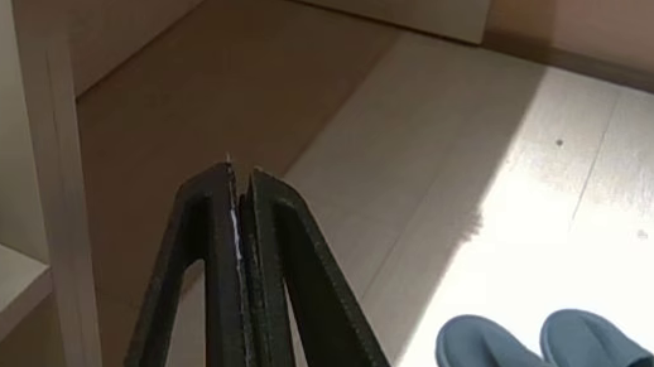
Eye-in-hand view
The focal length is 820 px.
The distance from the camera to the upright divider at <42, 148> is 0.40 m.
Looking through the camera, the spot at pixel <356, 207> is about 1.20 m away.
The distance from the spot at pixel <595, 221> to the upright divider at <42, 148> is 0.98 m.
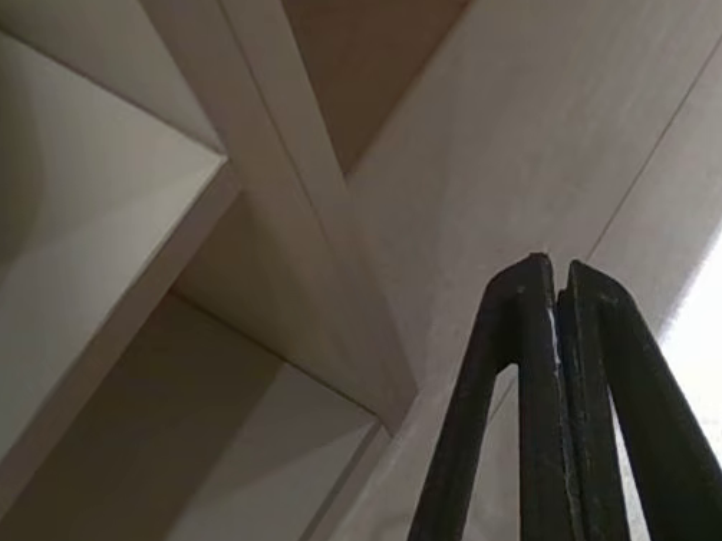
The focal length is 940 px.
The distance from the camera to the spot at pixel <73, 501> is 0.61 m.
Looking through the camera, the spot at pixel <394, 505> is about 0.65 m away.
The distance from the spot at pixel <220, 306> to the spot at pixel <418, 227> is 0.21 m.
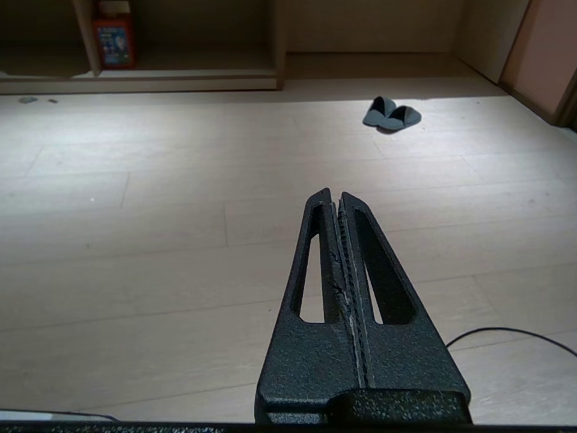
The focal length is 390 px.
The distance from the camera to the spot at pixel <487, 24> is 2.08 m.
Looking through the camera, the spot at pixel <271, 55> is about 1.92 m away.
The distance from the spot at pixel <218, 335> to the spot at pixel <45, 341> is 0.35 m.
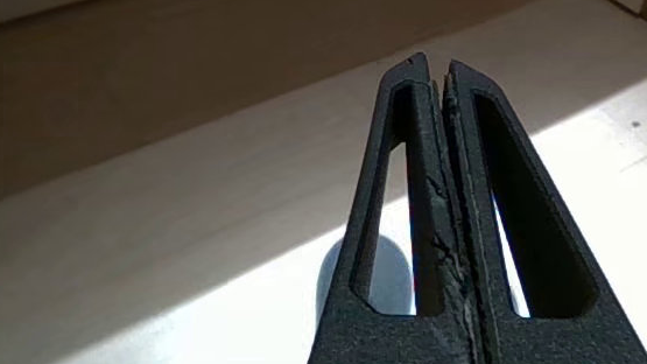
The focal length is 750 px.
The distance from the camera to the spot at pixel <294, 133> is 1.10 m.
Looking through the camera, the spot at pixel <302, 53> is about 1.23 m away.
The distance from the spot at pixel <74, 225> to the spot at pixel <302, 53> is 0.46 m.
